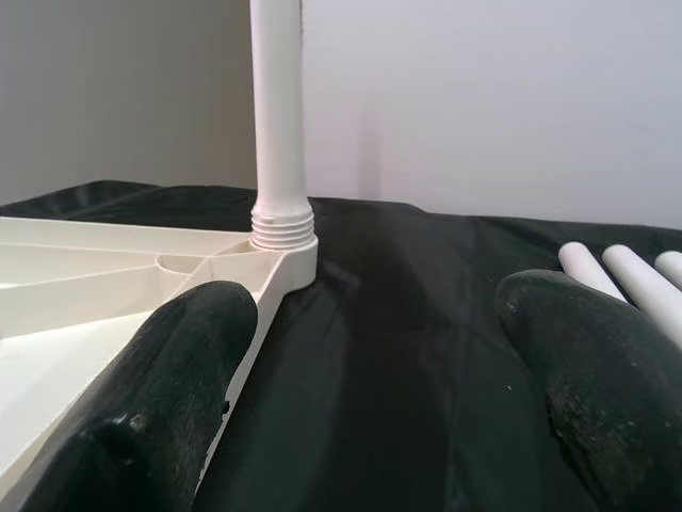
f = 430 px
Input: Estimate the distance from the camera to the spot at x=624, y=223.
a) 1017 mm b) 471 mm
Output: b
Input: So how far is the spot at x=563, y=242 from the spot at x=375, y=338?
a) 264 mm b) 391 mm
Output: a
Input: Length of the straight line joining the spot at x=477, y=378 and the spot at x=603, y=434?
a) 332 mm b) 127 mm c) 537 mm d) 205 mm
Output: d
Input: Of the two, the spot at x=274, y=227 and the spot at x=536, y=42, which one is farther back?
a) the spot at x=274, y=227 b) the spot at x=536, y=42
Output: b
Input: Camera-to-spot at x=375, y=338 range?
a) 502 mm b) 300 mm c) 1401 mm d) 839 mm
Output: b
Input: What's the distance to the spot at x=603, y=434 from the camera position?
a) 131 mm b) 92 mm c) 187 mm d) 64 mm
Output: d
Input: Where along the depth axis is the spot at x=563, y=242, counting from the camera?
a) 202 mm b) 448 mm c) 301 mm
Output: b
